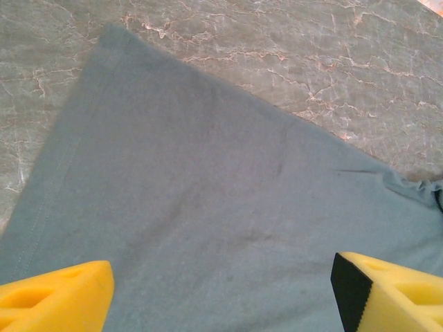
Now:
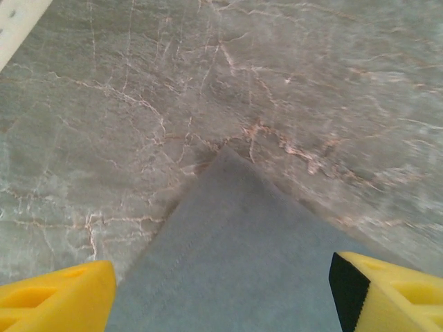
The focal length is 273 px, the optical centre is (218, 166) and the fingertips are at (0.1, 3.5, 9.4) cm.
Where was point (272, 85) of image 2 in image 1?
out of view
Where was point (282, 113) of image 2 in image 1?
[139, 10]
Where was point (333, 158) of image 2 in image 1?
[170, 30]
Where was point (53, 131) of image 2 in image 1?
out of view
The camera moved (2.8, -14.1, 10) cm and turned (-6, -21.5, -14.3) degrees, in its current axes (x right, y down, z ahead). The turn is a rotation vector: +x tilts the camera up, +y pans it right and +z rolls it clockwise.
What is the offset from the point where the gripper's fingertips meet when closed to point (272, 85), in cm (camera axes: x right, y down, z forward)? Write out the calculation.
Same point in image 1: out of view, so can't triangulate
Depth ~ 12.5 cm
Right of the camera = (x - centre x) * depth / focal length = (272 - 218) * 12.5 / 273 = 2.5 cm
Down from the camera = (y - centre y) * depth / focal length = (85 - 166) * 12.5 / 273 = -3.7 cm
Offset = (right, down, depth) - fingertips = (2.5, -3.7, 12.5) - (0.1, 3.5, 9.4) = (2.4, -7.2, 3.1) cm
Between the fingers? no
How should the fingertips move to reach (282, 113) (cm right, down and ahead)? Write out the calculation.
Same point in image 1: (139, 10)
Lens distortion: small
Without the rotation = (139, 10) rotated by (6, 21.5, 14.3) degrees = (288, -31)
Parallax in y = -31 - 113 = -144 px
Pixels from centre = -31 - 166 = -197 px
Depth = (focal length * move down - pixels from centre * move ahead) / parallax = (273 * (-14.1) - (-197) * 10) / (-144) = (-3849.3 - (-1970)) / (-144) = -1879.3 / (-144) = 13.1 cm
Right of the camera = (x - centre x) * depth / focal length = (282 - 218) * 13.1 / 273 = 3.1 cm
Down from the camera = (y - centre y) * depth / focal length = (113 - 166) * 13.1 / 273 = -2.5 cm
Offset = (right, down, depth) - fingertips = (3.1, -2.5, 13.1) - (0.1, 3.5, 9.4) = (3.0, -6.0, 3.7) cm
Between the fingers? no
